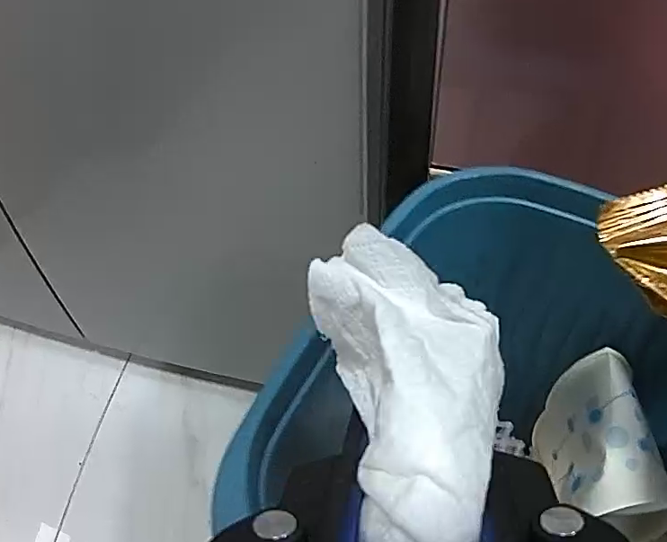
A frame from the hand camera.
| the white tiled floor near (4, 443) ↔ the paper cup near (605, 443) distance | 39.4 in |
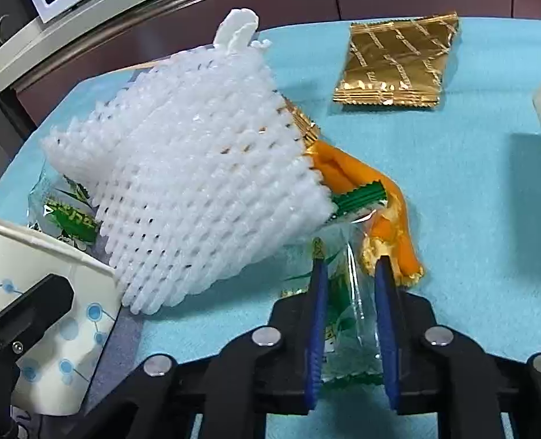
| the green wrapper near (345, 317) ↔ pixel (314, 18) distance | 21.5 in |
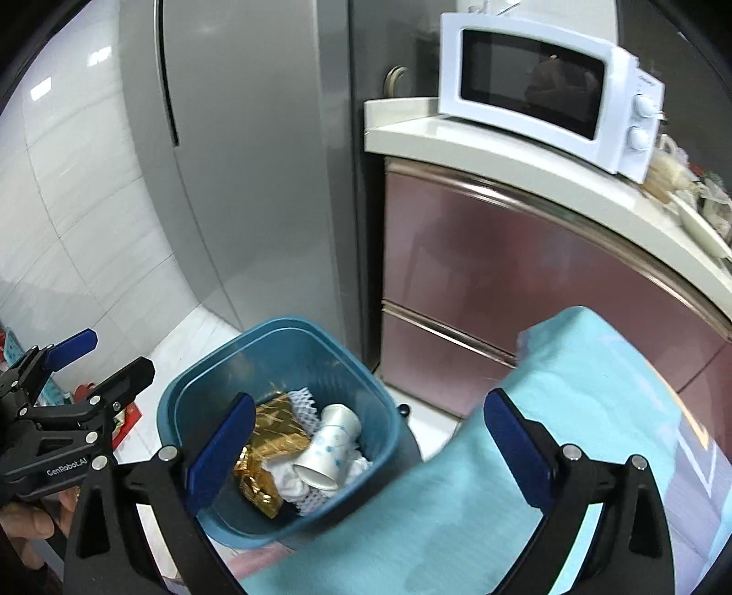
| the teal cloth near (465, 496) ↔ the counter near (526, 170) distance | 14.7 in |
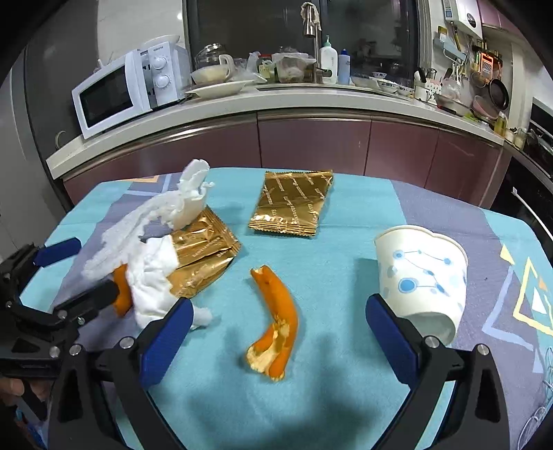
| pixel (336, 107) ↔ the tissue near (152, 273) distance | 22.8 in |
